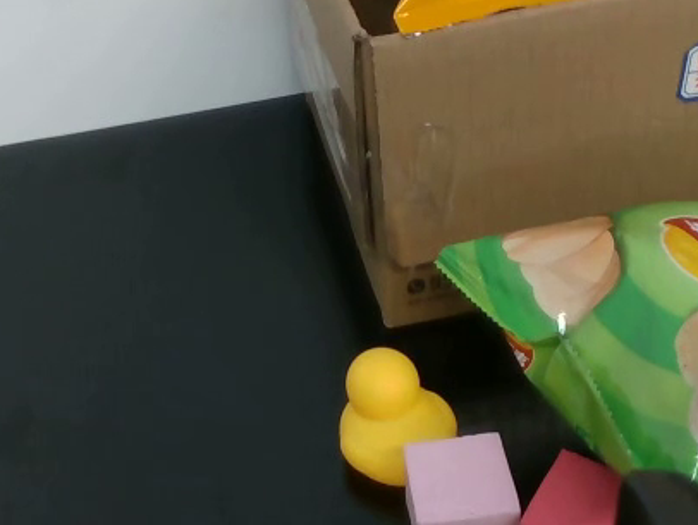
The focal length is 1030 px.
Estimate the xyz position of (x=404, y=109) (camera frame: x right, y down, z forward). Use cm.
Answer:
(2.2, -6.1, 41.4)

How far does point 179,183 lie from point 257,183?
4.6cm

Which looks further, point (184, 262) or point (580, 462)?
point (184, 262)

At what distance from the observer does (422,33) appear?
39.3 cm

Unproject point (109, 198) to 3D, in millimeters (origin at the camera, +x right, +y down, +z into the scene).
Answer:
(-138, -37, 592)

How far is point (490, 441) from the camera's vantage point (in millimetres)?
401

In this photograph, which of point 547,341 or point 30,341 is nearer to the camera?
point 547,341

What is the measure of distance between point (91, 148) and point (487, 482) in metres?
0.357

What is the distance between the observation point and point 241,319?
0.508 meters

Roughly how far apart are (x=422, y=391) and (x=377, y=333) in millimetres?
66

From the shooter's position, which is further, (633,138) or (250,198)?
(250,198)

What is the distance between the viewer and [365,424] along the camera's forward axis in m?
0.423

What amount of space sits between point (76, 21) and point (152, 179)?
0.330ft

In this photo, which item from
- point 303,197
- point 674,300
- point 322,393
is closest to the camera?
point 674,300

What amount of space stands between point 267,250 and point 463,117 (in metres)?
0.161

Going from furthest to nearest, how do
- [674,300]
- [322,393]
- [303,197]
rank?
1. [303,197]
2. [322,393]
3. [674,300]

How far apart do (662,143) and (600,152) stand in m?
0.027

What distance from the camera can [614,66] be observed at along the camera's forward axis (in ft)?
1.378

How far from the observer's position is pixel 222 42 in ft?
2.048

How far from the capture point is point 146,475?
43.7cm

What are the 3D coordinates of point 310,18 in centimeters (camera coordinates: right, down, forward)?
(-1.9, -12.2, 52.2)

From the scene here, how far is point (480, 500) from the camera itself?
38.1cm

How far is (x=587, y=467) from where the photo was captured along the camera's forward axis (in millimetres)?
382
